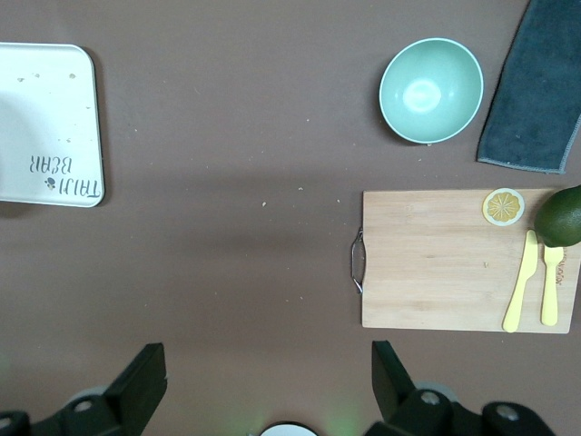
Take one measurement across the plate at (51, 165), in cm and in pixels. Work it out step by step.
Actual span ~ 26.8 cm
Edges: (52, 44), (52, 203)
Apparent span = 203 - 44 = 159 px
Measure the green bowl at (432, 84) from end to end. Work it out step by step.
Actual span ~ 13.3 cm
Edges: (396, 55), (466, 125)
Apparent span = sqrt((466 - 396)**2 + (125 - 55)**2) = 99 px
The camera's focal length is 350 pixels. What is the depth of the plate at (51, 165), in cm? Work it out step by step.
Distance = focal length * actual span / apparent span = 350 * 26.8 / 159 = 59.0 cm
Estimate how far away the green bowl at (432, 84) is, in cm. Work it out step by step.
Distance = focal length * actual span / apparent span = 350 * 13.3 / 99 = 47.0 cm
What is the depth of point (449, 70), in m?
0.478
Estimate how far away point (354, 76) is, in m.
0.520
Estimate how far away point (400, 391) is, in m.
0.113
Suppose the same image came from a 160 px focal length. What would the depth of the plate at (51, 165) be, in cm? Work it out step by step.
Distance = focal length * actual span / apparent span = 160 * 26.8 / 159 = 27.0 cm
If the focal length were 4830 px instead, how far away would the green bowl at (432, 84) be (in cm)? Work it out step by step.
Distance = focal length * actual span / apparent span = 4830 * 13.3 / 99 = 648.9 cm
